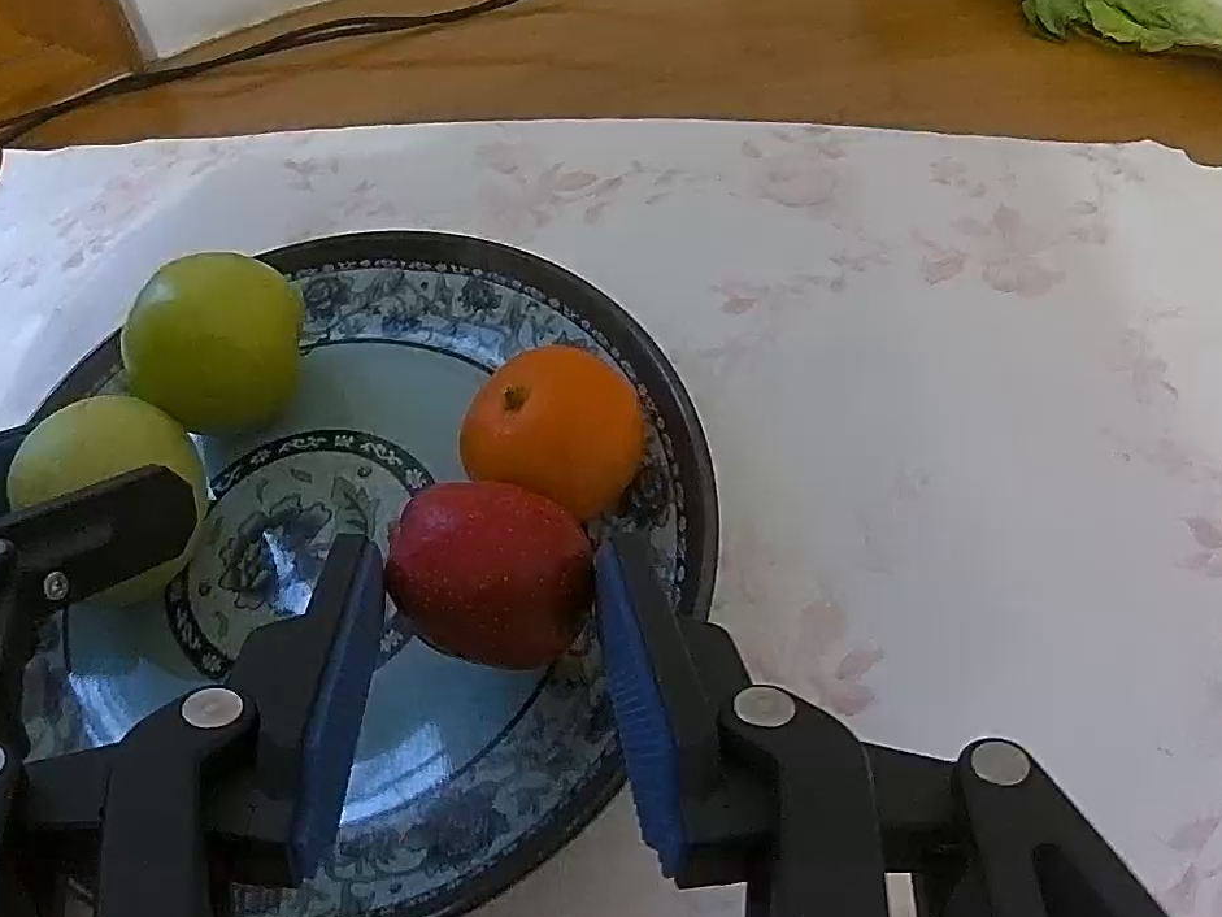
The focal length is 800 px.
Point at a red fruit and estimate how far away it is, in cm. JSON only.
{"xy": [488, 572], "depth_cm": 11.1}
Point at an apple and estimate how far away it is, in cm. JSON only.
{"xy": [214, 326], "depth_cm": 16.8}
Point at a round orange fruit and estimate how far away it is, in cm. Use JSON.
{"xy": [553, 425], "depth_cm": 14.3}
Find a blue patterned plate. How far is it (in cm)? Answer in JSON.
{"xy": [481, 772], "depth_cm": 12.7}
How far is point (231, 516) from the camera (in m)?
0.178
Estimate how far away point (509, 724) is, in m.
0.133
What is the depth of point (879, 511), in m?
0.153
